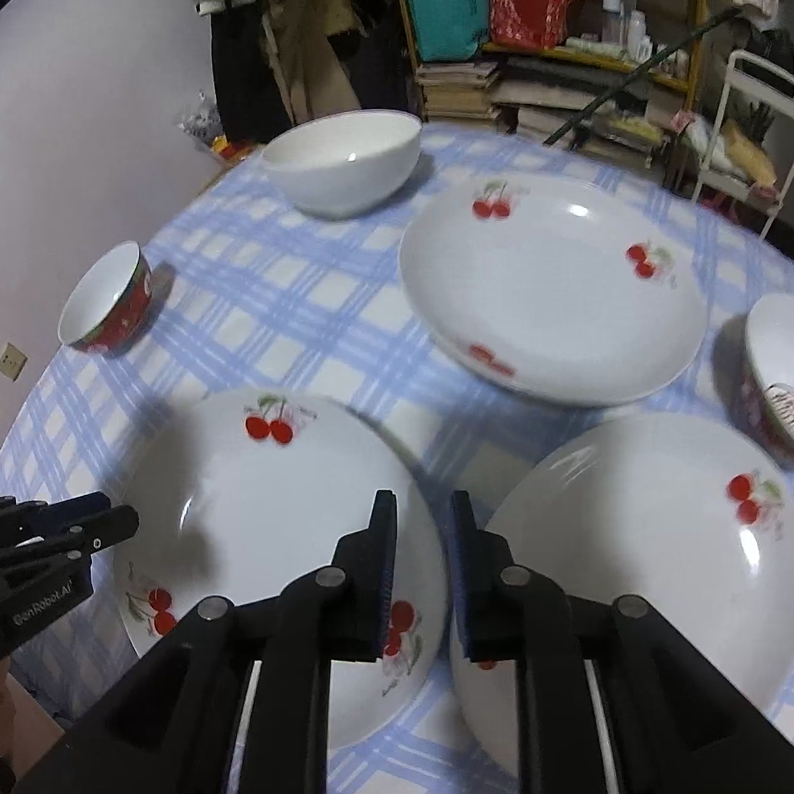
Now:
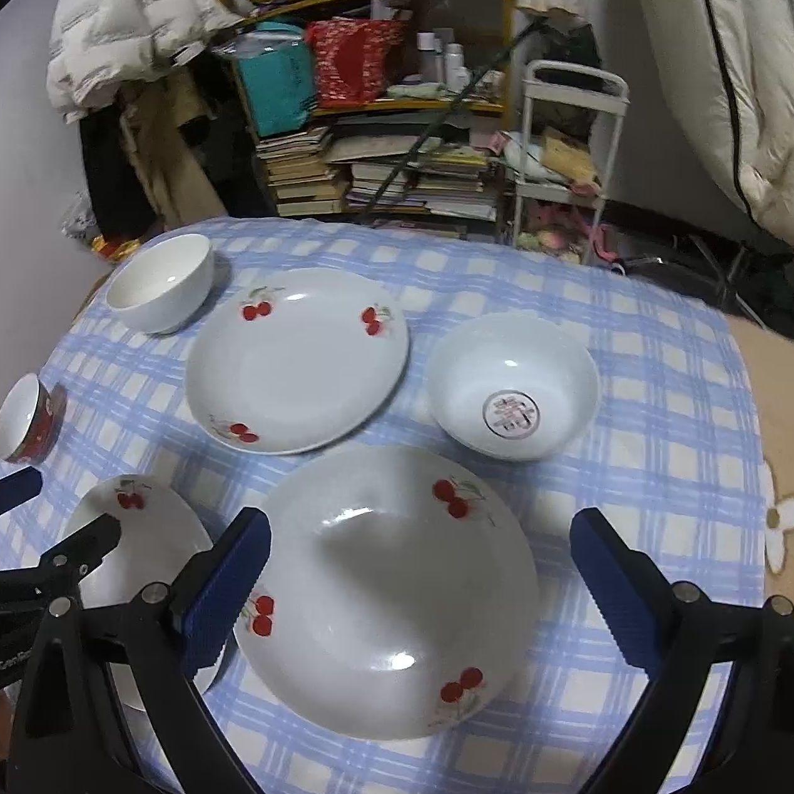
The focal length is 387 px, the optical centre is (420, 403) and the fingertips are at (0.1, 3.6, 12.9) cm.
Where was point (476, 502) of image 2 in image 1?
[770, 508]
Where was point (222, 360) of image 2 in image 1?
[447, 257]
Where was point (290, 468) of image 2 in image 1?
[553, 424]
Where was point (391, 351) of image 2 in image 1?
[678, 304]
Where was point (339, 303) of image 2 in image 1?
[603, 227]
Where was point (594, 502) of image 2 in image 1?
out of view
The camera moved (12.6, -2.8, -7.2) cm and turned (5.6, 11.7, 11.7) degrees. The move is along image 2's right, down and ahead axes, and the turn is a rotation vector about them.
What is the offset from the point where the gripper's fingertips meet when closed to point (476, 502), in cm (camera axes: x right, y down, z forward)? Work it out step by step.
Match in image 1: (770, 508)
Lens distortion: too large to triangulate
Depth ≈ 23.4 cm
Right of the camera ≈ 3.5 cm
Down from the camera ≈ 6.2 cm
From the fingertips = (right, down, depth) − fingertips = (3.5, 6.2, 23.4) − (0.1, 3.6, 12.9) = (3.4, 2.6, 10.5) cm
Between the fingers? no
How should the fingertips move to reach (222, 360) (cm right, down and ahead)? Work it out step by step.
Match in image 1: (447, 257)
Lens distortion: too large to triangulate
Depth ≈ 30.9 cm
Right of the camera ≈ -17.5 cm
Down from the camera ≈ -3.9 cm
From the fingertips = (right, down, depth) − fingertips = (-17.5, -3.9, 30.9) − (0.1, 3.6, 12.9) = (-17.6, -7.5, 18.0) cm
Between the fingers? no
